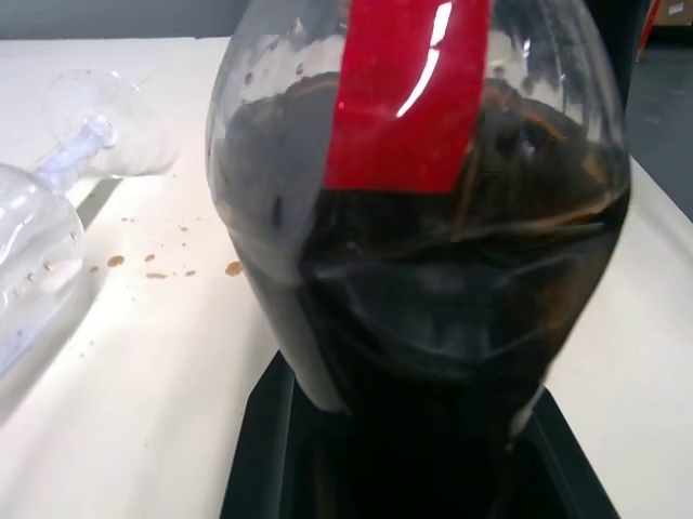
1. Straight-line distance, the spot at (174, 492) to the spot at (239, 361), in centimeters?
approximately 5.2cm
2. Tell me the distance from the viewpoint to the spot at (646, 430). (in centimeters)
approximately 14.6cm
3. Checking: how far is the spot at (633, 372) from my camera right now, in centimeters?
approximately 16.3cm
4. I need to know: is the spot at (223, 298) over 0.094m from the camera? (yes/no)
yes
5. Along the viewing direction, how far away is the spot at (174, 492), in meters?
approximately 0.137m
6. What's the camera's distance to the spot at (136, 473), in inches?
approximately 5.6in
